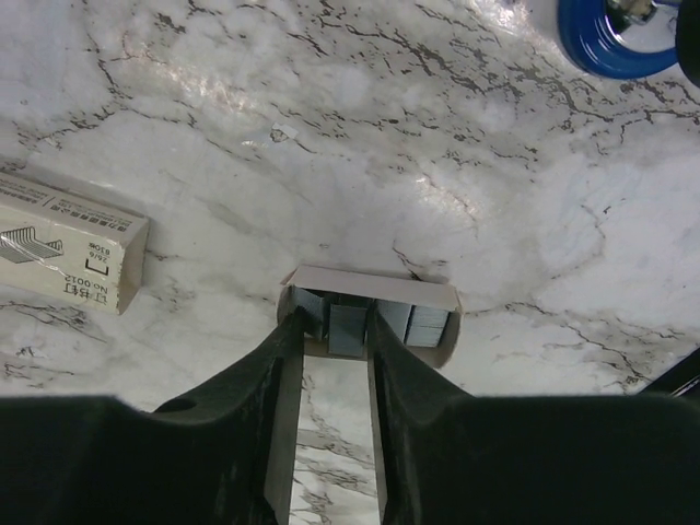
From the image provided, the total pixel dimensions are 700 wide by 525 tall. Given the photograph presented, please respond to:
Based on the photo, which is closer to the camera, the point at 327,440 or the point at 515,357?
the point at 515,357

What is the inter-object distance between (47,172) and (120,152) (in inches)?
0.99

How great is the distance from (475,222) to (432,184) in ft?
0.065

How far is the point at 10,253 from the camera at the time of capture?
0.412ft

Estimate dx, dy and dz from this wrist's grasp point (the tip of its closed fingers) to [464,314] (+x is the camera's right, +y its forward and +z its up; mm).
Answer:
(47, 10, 1)

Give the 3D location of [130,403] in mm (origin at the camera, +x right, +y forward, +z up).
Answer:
(-99, 190, -62)

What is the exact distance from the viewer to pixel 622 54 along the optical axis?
0.101m

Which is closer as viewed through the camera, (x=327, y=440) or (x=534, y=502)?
(x=534, y=502)

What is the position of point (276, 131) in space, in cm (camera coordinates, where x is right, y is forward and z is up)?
(-2.2, 12.1, 3.8)

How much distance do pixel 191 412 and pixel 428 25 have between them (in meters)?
0.101

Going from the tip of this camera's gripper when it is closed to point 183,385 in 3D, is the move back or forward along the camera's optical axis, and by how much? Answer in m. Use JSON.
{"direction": "forward", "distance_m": 0.034}

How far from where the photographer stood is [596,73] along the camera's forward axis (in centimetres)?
10.7

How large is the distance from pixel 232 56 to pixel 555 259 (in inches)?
4.62

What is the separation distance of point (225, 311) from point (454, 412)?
5.39 inches

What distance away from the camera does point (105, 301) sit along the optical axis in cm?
13.5

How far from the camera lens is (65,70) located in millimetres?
112

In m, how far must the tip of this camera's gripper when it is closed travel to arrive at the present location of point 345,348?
0.014

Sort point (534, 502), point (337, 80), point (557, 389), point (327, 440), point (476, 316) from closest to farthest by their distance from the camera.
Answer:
point (534, 502) → point (337, 80) → point (476, 316) → point (557, 389) → point (327, 440)

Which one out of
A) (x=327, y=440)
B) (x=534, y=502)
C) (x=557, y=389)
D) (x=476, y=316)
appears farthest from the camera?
(x=327, y=440)

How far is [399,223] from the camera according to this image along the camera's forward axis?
137 mm

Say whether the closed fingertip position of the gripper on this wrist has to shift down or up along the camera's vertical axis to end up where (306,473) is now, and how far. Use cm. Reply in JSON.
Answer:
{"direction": "down", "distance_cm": 8.8}

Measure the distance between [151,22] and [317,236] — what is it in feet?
0.240

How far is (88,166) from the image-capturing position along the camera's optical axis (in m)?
0.127

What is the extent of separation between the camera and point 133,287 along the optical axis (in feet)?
0.477

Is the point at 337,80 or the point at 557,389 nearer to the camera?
the point at 337,80

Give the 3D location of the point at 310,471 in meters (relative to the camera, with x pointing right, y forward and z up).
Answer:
(-0.022, 0.219, -0.106)

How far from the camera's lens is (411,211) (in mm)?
135
